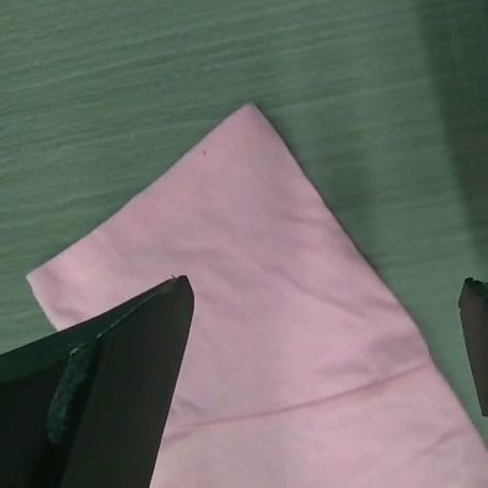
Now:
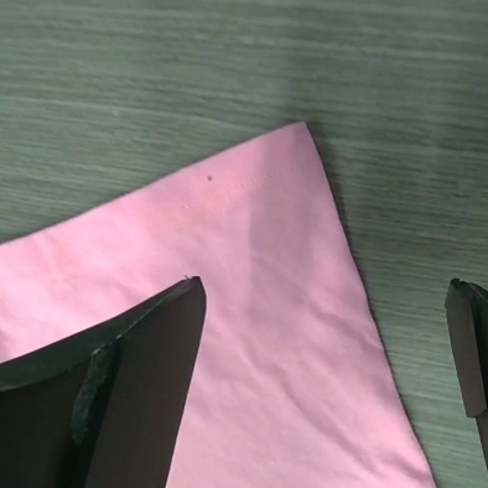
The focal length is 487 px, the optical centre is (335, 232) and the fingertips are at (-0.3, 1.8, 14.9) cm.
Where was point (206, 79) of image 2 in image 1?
[186, 98]
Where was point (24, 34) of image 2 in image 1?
[61, 106]
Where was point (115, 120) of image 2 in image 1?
[133, 141]
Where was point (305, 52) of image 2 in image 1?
[244, 65]
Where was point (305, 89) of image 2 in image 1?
[250, 86]
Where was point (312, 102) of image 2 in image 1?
[258, 92]
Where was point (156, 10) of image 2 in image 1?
[145, 67]
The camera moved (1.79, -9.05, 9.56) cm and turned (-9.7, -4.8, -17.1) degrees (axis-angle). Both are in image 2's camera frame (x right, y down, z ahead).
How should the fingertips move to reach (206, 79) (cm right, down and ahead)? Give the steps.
Match in image 1: (186, 98)
Lens distortion: small
Corrected for the turn = (186, 98) rotated by (9.7, 4.8, 17.1) degrees = (281, -26)
Disparity in y = -26 - 79 = -105 px
Pixels from centre = -26 - 232 = -258 px
Depth = (focal length * move down - pixels from centre * move ahead) / disparity = (487 * (-9.05) - (-258) * 9.56) / (-105) = (-4407.35 - (-2466.48)) / (-105) = -1940.87 / (-105) = 18.5 cm
Right of the camera = (x - centre x) * depth / focal length = (206 - 335) * 18.5 / 487 = -4.9 cm
Down from the camera = (y - centre y) * depth / focal length = (79 - 232) * 18.5 / 487 = -5.8 cm
Offset = (right, down, depth) - fingertips = (-4.9, -5.8, 18.5) - (-0.3, 1.8, 14.9) = (-4.6, -7.6, 3.6) cm
Is that point where the fingertips would close? no
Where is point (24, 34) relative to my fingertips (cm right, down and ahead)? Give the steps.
Match in image 1: (61, 106)
Lens distortion: small
Corrected for the turn = (61, 106) rotated by (9.7, 4.8, 17.1) degrees = (156, -52)
Disparity in x = 156 - 24 = 132 px
Pixels from centre = 156 - 335 = -179 px
Depth = (focal length * move right - pixels from centre * move ahead) / disparity = (487 * 1.79 - (-179) * 9.56) / 132 = (871.73 - (-1711.24)) / 132 = 2582.97 / 132 = 19.6 cm
Right of the camera: about -12.7 cm
Down from the camera: about -8.1 cm
Offset = (right, down, depth) - fingertips = (-12.7, -8.1, 19.6) - (-0.3, 1.8, 14.9) = (-12.4, -9.9, 4.7) cm
Is that point where the fingertips would close? no
